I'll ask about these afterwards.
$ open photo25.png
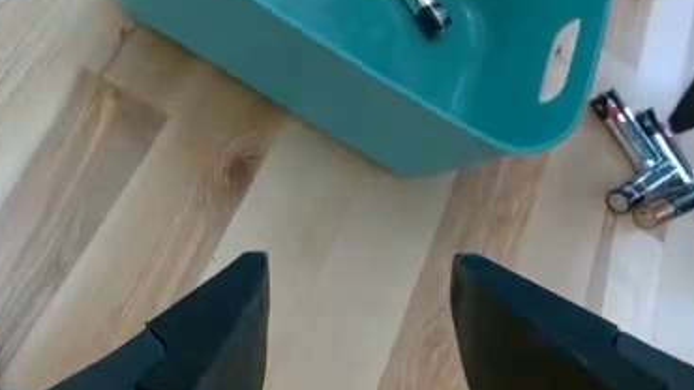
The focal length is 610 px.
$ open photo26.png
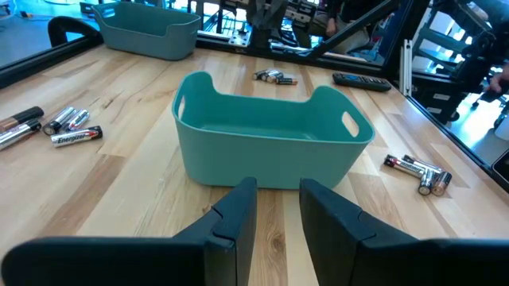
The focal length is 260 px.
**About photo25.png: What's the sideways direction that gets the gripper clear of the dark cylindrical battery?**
left

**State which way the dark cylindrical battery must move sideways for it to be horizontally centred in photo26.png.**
right

